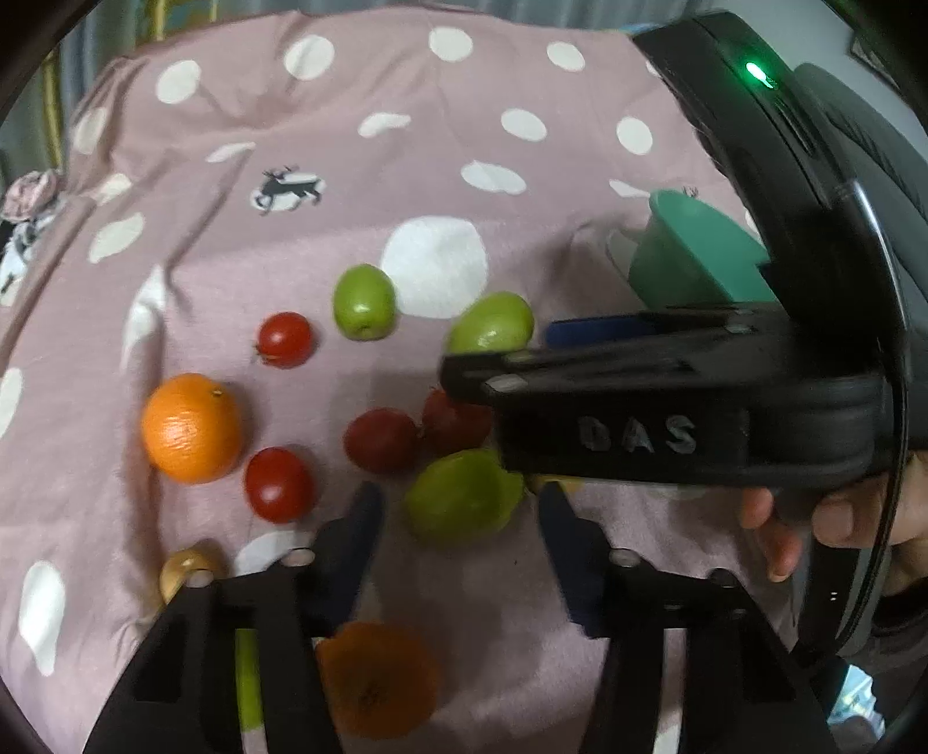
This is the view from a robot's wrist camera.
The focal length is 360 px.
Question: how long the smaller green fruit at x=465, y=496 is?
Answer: Maybe 1.7 inches.

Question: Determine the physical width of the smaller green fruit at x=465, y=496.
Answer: I'd put it at 1.2 inches.

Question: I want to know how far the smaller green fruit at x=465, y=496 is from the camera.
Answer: 4.6 inches.

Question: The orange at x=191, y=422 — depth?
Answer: Maybe 4.1 inches.

